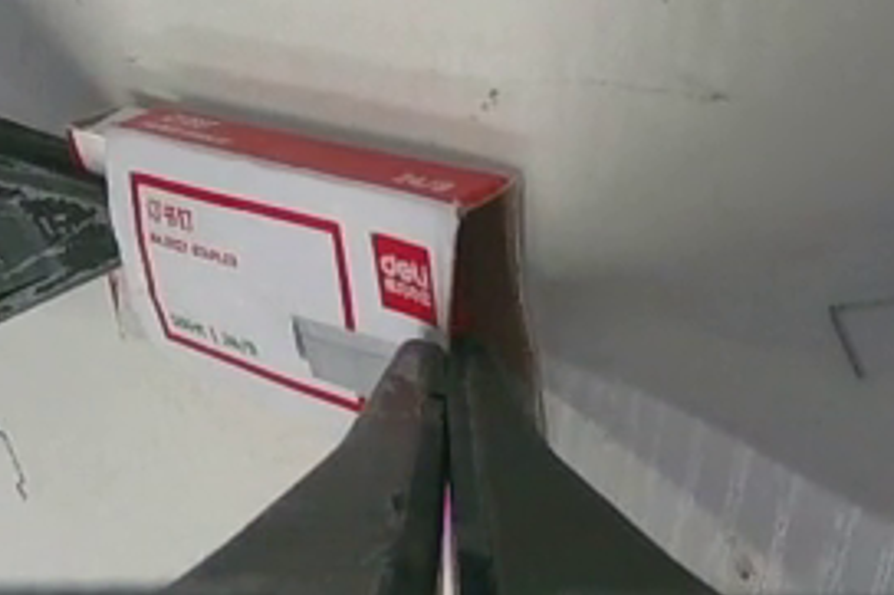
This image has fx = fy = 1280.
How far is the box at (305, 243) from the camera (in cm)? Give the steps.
True span ≈ 3.5 cm
Edges: (276, 390), (326, 138)
Span in pixels = √((326 − 276)² + (390 − 138)²) = 257 px
Distance = focal length × true span ÷ span in pixels = 1280 × 3.5 ÷ 257 = 17.4 cm
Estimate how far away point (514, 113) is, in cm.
14.2
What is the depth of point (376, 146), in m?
0.161
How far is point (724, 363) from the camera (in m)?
0.132
